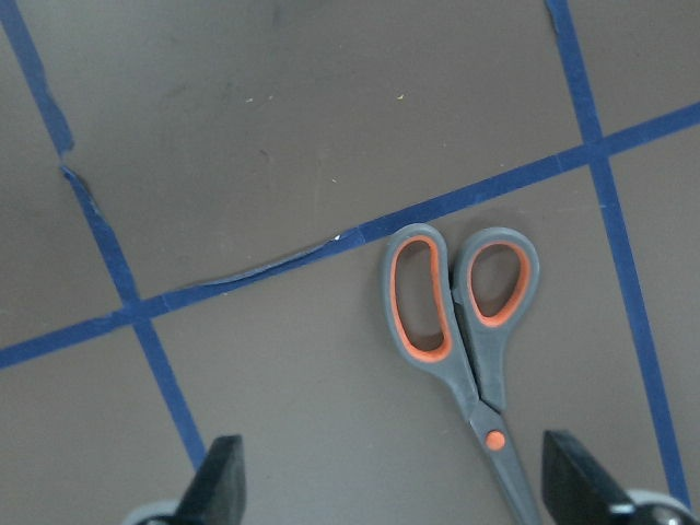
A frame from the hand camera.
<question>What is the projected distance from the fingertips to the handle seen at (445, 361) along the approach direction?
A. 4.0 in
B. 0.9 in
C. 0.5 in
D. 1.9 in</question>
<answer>A</answer>
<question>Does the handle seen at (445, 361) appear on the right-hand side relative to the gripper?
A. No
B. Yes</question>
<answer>B</answer>
